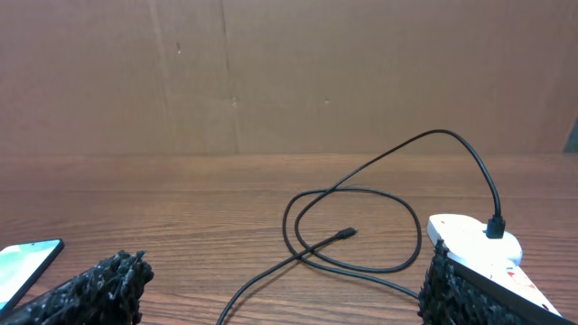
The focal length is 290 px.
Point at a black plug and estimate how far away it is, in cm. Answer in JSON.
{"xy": [497, 222], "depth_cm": 28.0}
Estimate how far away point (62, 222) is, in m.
0.448
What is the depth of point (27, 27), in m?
0.594
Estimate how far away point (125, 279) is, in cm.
8.4
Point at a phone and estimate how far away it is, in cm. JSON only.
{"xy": [27, 258], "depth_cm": 36.7}
